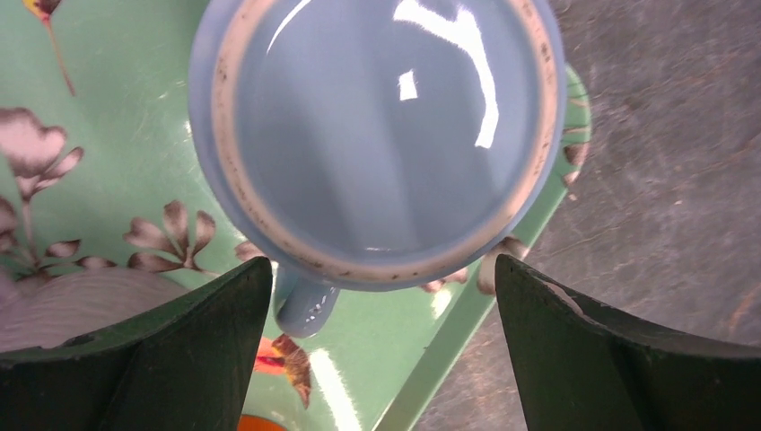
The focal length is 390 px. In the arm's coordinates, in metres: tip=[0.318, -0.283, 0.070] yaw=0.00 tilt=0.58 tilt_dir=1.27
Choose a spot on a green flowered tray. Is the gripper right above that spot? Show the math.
Green flowered tray: at (117, 126)
Where the gripper would land: (361, 217)
Error right in the picture: about -0.103 m
Error up in the picture: about 0.050 m
Picture right, in the arm's axes = (cos(yaw), sin(yaw)) = (cos(0.00), sin(0.00)) = (1.000, 0.000)
Picture up, in the arm's axes = (-sin(yaw), cos(yaw)) = (0.000, 1.000)
Move = error right * picture right + error up * picture up = -0.103 * (1.000, 0.000) + 0.050 * (0.000, 1.000) = (-0.103, 0.050) m
Goal = tip + move = (0.318, -0.283) + (-0.103, 0.050) = (0.215, -0.233) m
Distance to move = sqrt((-0.103)^2 + 0.050^2) = 0.114 m
Lined up (within 0.02 m)? 0.114 >= 0.02, so no
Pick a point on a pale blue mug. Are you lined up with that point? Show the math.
Pale blue mug: at (377, 135)
Where the gripper would land: (361, 217)
Error right in the picture: about -0.006 m (measured in the arm's xy plane; from this camera angle, the point appears right of the landing spot)
Error up in the picture: about 0.054 m
Picture right, in the arm's axes = (cos(yaw), sin(yaw)) = (cos(0.00), sin(0.00)) = (1.000, 0.000)
Picture up, in the arm's axes = (-sin(yaw), cos(yaw)) = (0.000, 1.000)
Move = error right * picture right + error up * picture up = -0.006 * (1.000, 0.000) + 0.054 * (0.000, 1.000) = (-0.006, 0.054) m
Goal = tip + move = (0.318, -0.283) + (-0.006, 0.054) = (0.312, -0.229) m
Distance to move = sqrt((-0.006)^2 + 0.054^2) = 0.054 m
Lined up (within 0.02 m)? 0.054 >= 0.02, so no
